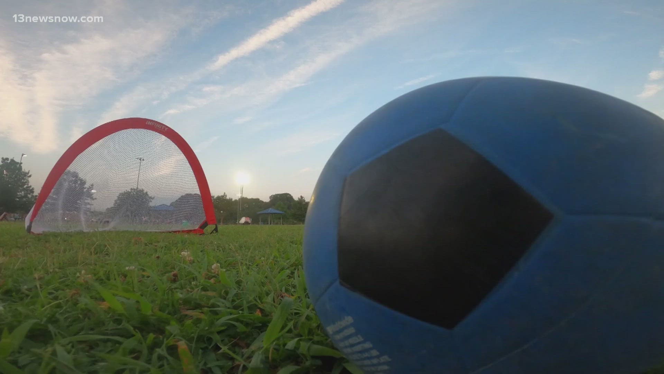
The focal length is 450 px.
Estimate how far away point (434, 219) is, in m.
0.790
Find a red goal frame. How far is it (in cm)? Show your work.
Location: (113, 129)
Edge pixels: (58, 160), (202, 169)
Size in pixels = √((202 - 58)² + (169 - 160)²) = 144 px
Physical size ≈ 94.6 cm
Distance = focal length × physical size / size in pixels = 450 × 94.6 / 144 = 295.6 cm
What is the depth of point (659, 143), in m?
0.814
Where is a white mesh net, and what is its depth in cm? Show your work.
Location: (125, 188)
Edge pixels: (44, 203), (194, 176)
Size in pixels = √((194 - 44)² + (203 - 176)²) = 152 px
Physical size ≈ 99.8 cm
Distance = focal length × physical size / size in pixels = 450 × 99.8 / 152 = 295.5 cm
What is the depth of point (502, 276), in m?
0.775
